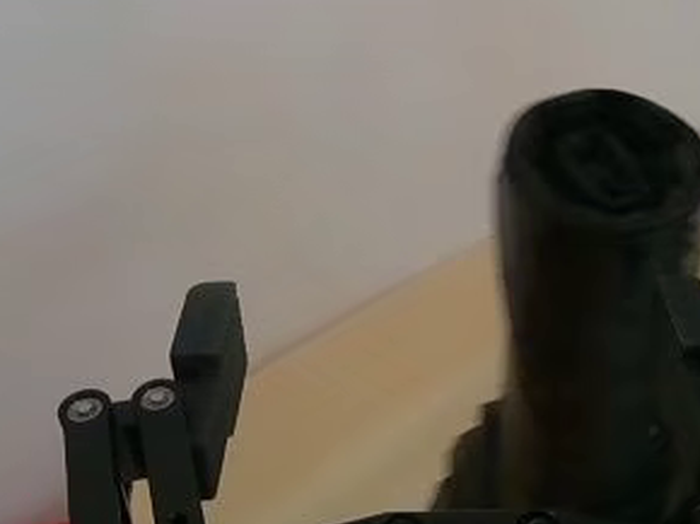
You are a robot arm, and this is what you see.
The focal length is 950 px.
1. Is the camera closer to the spot at x=336, y=332 than to the spot at x=80, y=298?
[A] No
[B] Yes
A
2. Is the camera closer to the spot at x=380, y=146 than to the spot at x=177, y=515?
[A] Yes
[B] No
B
3. Is the camera closer to the spot at x=459, y=230 than to the spot at x=278, y=18?
[A] No
[B] Yes
A
4. How far off is the spot at x=295, y=276 from whoever took this picture?
[A] 41.8 centimeters
[B] 22.2 centimeters
[C] 78.6 centimeters
A
5. Taking depth into account, what's the distance between the spot at x=177, y=515 and the spot at x=80, y=298?
[A] 21.6 centimeters
[B] 14.3 centimeters
A
6. Give me the direct distance from the spot at x=336, y=332 to the spot at x=295, y=276.
[A] 2.3 centimeters
[B] 4.2 centimeters
B
